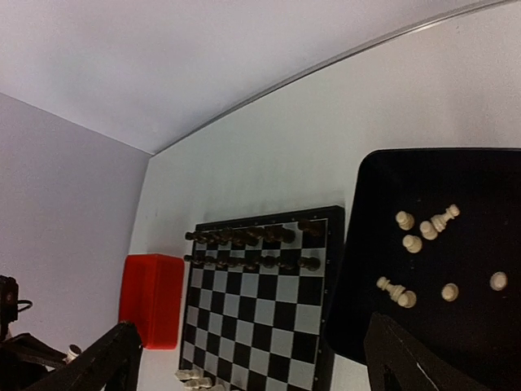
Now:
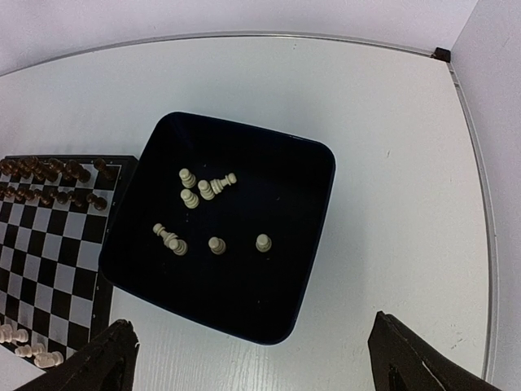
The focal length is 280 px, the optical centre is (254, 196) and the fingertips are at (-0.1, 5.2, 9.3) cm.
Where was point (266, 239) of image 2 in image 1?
[503, 277]
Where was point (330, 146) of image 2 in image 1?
out of view
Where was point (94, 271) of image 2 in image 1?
[314, 334]
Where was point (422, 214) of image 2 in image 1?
out of view
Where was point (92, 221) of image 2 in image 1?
[306, 282]
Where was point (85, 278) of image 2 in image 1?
[304, 342]
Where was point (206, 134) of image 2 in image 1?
[415, 168]
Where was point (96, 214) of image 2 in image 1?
[310, 275]
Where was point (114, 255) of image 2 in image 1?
[340, 321]
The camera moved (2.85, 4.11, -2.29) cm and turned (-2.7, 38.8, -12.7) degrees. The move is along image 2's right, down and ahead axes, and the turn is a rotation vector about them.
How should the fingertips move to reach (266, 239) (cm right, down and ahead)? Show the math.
In image 1: (503, 277)
Lens distortion: too large to triangulate
Estimated depth ≈ 25.7 cm
Right of the camera = (x - centre x) * depth / focal length = (266 - 254) * 25.7 / 280 = 1.1 cm
Down from the camera = (y - centre y) * depth / focal length = (239 - 196) * 25.7 / 280 = 3.9 cm
Offset = (right, down, depth) - fingertips = (1.1, 3.9, 25.7) - (-0.1, 5.2, 9.3) = (1.2, -1.3, 16.4) cm
Would the fingertips close on that exact spot? no
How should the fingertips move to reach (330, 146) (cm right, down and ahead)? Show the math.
In image 1: out of view, so can't triangulate
Estimated depth ≈ 31.4 cm
Right of the camera ≈ 8.8 cm
Down from the camera ≈ -5.8 cm
Offset = (right, down, depth) - fingertips = (8.8, -5.8, 31.4) - (-0.1, 5.2, 9.3) = (8.9, -11.0, 22.1) cm
Would the fingertips close on that exact spot? no
